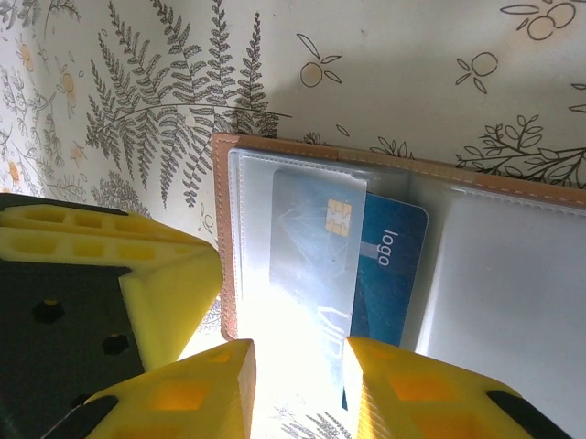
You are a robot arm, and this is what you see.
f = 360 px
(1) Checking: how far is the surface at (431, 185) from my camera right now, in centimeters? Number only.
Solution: 9.7
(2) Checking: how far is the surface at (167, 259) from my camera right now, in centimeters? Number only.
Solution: 10.1
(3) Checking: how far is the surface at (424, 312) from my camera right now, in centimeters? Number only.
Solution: 10.7
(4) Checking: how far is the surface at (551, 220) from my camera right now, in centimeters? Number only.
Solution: 8.2
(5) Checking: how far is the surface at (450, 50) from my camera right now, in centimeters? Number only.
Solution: 9.2
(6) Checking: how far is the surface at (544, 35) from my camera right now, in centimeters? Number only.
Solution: 8.0
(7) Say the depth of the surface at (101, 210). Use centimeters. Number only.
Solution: 12.2
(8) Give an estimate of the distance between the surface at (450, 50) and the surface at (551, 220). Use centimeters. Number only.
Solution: 4.9
